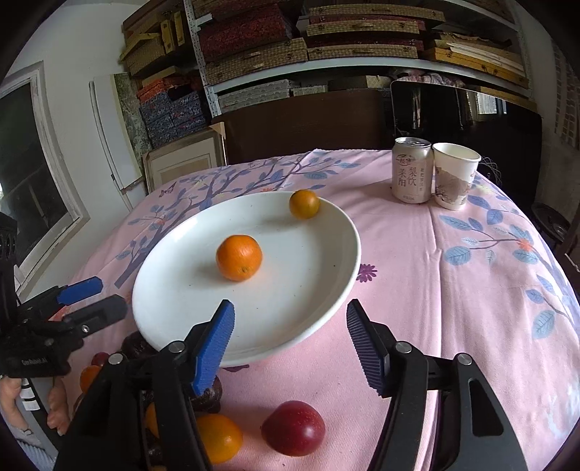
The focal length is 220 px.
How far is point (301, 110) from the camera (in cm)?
93.6
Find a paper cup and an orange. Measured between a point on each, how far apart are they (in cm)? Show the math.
Paper cup: pixel (456, 162), depth ≈ 21.1 cm
Orange: pixel (238, 255), depth ≈ 21.5 cm
Offset across the image ≈ 28.5 cm
Depth offset = 21.5 - 21.1 = 0.4 cm
Straight-line distance = sqrt(offset across the image^2 + depth offset^2) = sqrt(28.5^2 + 0.4^2) = 28.5 cm
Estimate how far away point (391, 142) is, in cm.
92.1
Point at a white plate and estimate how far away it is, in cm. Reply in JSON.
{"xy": [305, 277], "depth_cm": 22.1}
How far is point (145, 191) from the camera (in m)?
1.305
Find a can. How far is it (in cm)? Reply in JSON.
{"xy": [411, 154], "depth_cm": 24.9}
